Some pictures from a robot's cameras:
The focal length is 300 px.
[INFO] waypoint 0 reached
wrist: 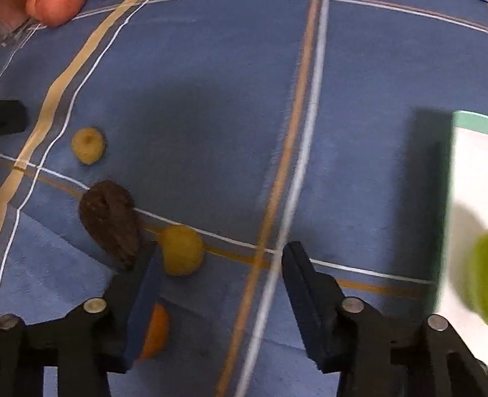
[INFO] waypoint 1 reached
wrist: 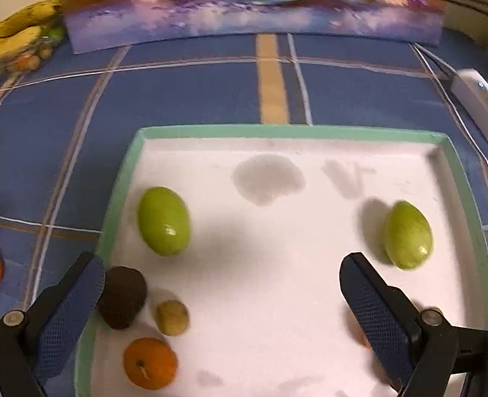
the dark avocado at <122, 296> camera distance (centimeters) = 18.0
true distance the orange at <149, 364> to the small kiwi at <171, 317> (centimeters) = 3.4
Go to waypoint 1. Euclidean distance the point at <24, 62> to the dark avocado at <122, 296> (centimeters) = 45.8
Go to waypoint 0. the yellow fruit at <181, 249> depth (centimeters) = 14.7
